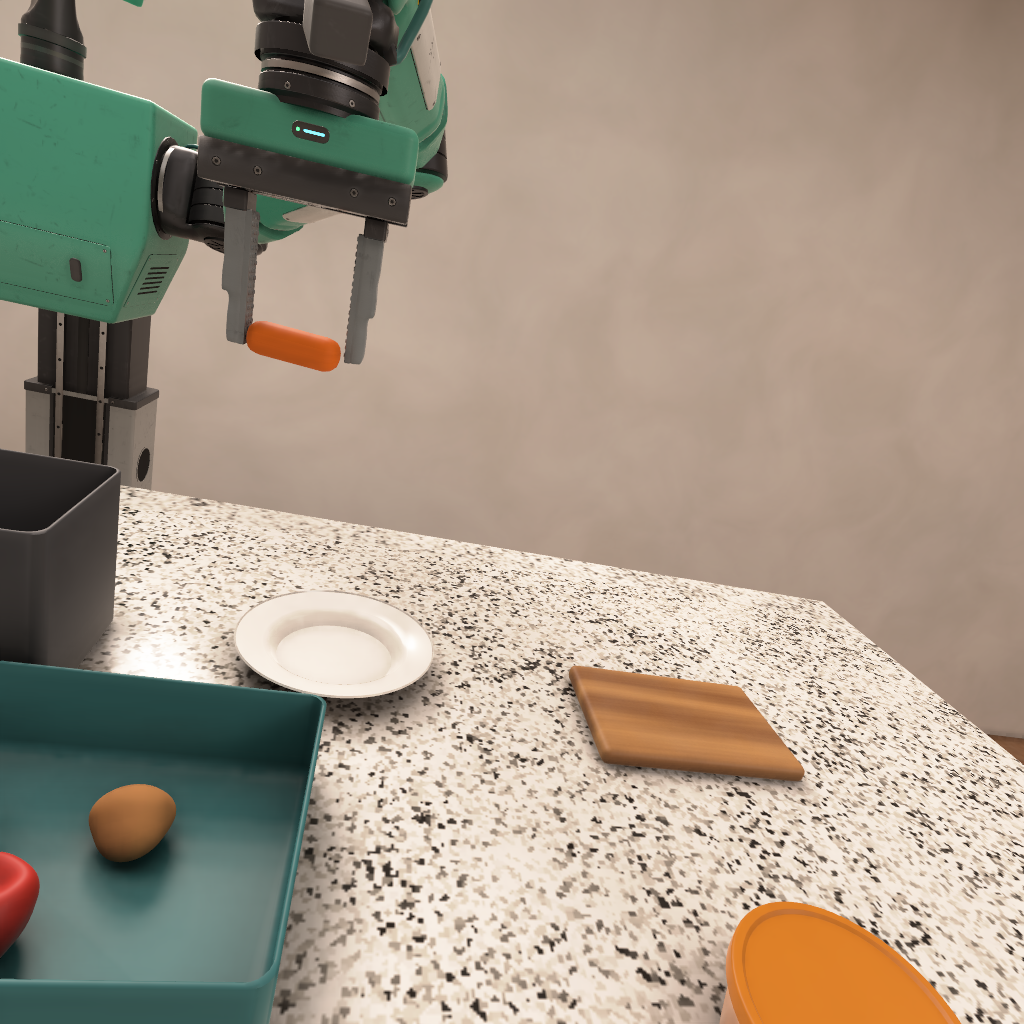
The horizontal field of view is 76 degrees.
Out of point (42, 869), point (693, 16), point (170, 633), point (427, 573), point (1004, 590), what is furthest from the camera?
point (1004, 590)

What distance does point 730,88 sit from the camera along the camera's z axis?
1.849m

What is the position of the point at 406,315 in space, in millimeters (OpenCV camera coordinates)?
(-311, -579, 1933)

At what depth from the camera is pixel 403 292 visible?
191.0 centimetres

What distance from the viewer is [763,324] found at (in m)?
2.104

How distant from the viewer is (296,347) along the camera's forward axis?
0.385 m

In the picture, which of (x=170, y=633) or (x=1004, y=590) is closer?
(x=170, y=633)

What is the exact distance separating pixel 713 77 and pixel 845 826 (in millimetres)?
1994

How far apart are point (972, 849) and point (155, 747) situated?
23.85 inches

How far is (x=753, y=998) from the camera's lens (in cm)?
30.0

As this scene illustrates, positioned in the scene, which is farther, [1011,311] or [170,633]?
[1011,311]

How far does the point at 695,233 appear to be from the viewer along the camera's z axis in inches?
77.70

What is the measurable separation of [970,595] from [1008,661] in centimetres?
43.4

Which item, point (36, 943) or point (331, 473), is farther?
point (331, 473)

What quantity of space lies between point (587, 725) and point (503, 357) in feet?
5.284

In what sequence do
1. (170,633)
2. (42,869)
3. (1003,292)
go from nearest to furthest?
(42,869), (170,633), (1003,292)

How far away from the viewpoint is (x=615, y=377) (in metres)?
2.093

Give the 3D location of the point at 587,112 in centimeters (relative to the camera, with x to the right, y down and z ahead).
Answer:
(20.9, -110.6, 181.7)

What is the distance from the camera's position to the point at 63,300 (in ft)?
3.050

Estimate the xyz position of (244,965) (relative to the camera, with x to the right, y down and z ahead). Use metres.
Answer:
(-0.124, 0.210, 0.304)

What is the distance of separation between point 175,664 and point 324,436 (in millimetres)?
1598

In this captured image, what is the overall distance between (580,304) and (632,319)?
17.4 centimetres

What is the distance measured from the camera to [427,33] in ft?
1.438
